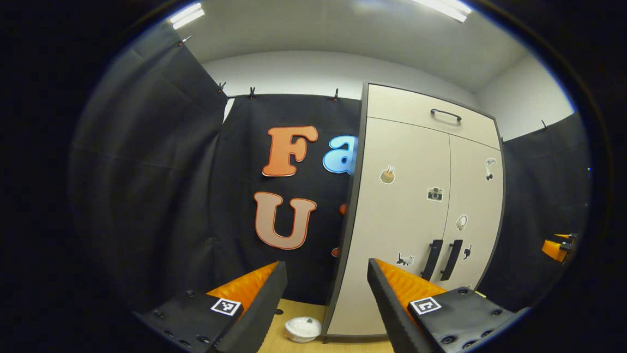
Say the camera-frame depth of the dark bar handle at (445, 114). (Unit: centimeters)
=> 33.7
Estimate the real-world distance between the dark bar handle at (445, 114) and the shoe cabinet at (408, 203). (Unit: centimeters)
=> 29.8
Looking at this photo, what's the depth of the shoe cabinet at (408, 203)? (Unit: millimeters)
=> 317
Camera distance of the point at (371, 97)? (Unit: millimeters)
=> 365
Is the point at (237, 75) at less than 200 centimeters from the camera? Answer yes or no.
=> Yes
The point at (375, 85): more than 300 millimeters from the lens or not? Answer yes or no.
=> Yes
